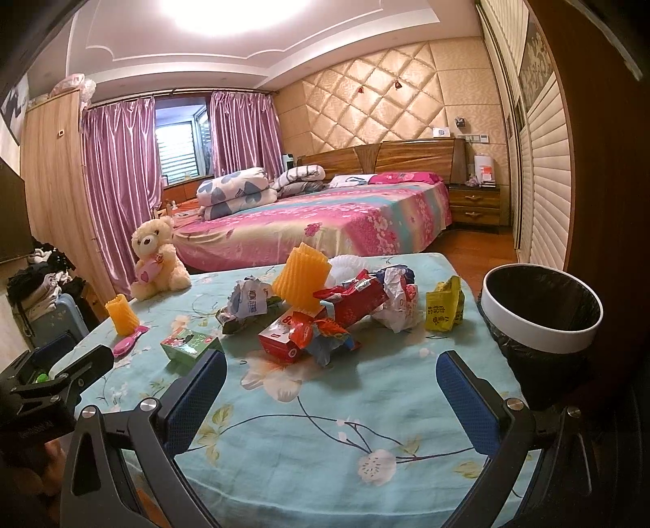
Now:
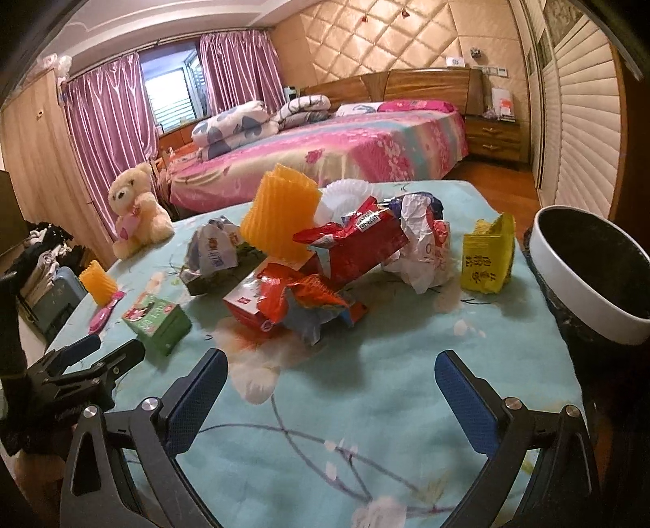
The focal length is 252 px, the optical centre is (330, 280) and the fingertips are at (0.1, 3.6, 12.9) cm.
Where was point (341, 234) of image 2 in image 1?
[346, 293]
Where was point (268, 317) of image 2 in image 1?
[296, 345]
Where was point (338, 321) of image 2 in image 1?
[343, 347]
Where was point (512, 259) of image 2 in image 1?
[461, 307]
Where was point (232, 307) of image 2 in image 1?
[265, 340]
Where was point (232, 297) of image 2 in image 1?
[265, 333]
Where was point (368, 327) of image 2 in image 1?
[361, 354]
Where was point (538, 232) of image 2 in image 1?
[485, 286]
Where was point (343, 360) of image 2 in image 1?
[346, 374]
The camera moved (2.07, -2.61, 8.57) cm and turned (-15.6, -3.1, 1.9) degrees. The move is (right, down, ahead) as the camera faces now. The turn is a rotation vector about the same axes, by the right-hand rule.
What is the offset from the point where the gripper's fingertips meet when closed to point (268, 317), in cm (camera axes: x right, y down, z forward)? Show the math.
Match in image 1: (296, 345)
Lens distortion: small
With the camera's turn undone = (296, 345) rotated by (15.6, 3.1, -1.9) degrees = (312, 276)
Disparity in x = 312 - 268 = 44 px
Pixels from centre = 312 - 330 = -18 px
Depth = (focal length * move right - pixels from centre * move ahead) / disparity = (252 * 2.07 - (-18) * 8.57) / 44 = (521.64 - (-154.26)) / 44 = 675.9 / 44 = 15.4 cm
Right of the camera = (x - centre x) * depth / focal length = (268 - 330) * 15.4 / 252 = -3.8 cm
Down from the camera = (y - centre y) * depth / focal length = (317 - 280) * 15.4 / 252 = 2.3 cm
Offset = (right, down, depth) - fingertips = (-3.8, 2.3, 15.4) - (0.1, 3.6, 12.9) = (-3.9, -1.3, 2.5) cm
Would closing now pinch that exact spot? no
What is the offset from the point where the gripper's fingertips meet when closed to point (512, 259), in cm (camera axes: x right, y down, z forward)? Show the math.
Match in image 1: (461, 307)
Lens distortion: too large to triangulate
Estimated depth ≈ 14.6 cm
Right of the camera ≈ 13.1 cm
Down from the camera ≈ -1.5 cm
Offset = (right, down, depth) - fingertips = (13.1, -1.5, 14.6) - (0.1, 3.6, 12.9) = (13.0, -5.1, 1.7) cm
Would closing now pinch that exact spot? no
